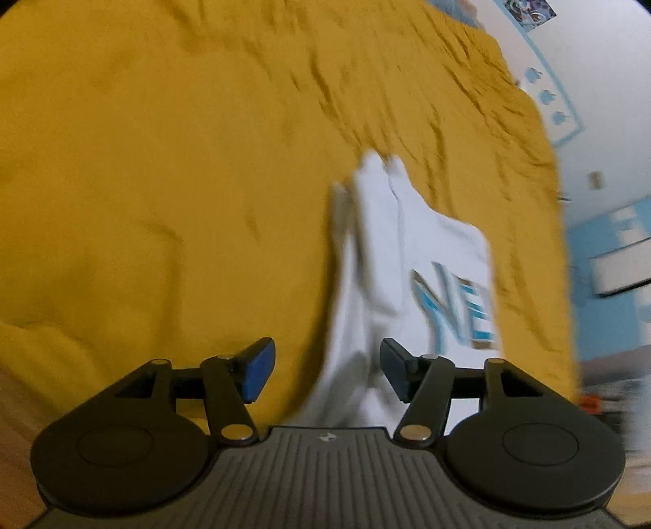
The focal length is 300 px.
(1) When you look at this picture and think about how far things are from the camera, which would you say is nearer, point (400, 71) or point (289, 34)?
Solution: point (289, 34)
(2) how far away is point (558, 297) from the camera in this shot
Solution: approx. 70 centimeters
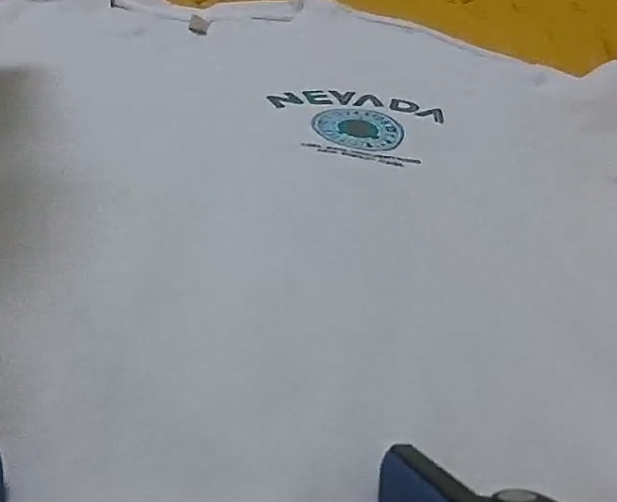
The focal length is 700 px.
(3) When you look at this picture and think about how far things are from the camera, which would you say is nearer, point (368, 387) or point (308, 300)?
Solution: point (368, 387)
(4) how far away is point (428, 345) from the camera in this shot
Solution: approx. 18 centimeters
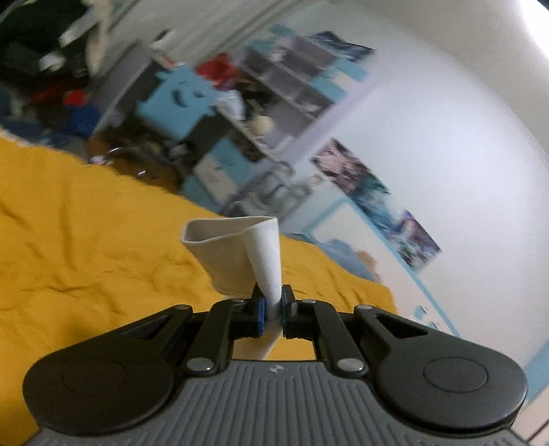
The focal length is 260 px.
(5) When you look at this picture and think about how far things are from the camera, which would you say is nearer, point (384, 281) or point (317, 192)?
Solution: point (384, 281)
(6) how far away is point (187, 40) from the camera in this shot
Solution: approx. 180 centimeters
